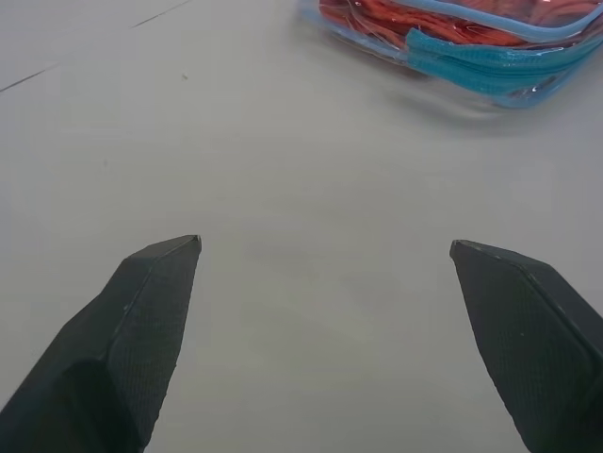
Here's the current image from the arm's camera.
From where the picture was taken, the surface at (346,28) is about 248 mm away.
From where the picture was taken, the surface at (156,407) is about 71 mm away.
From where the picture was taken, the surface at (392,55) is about 228 mm away.
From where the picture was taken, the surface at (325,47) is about 255 mm away.
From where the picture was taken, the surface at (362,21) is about 242 mm away.
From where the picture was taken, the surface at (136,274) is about 69 mm away.
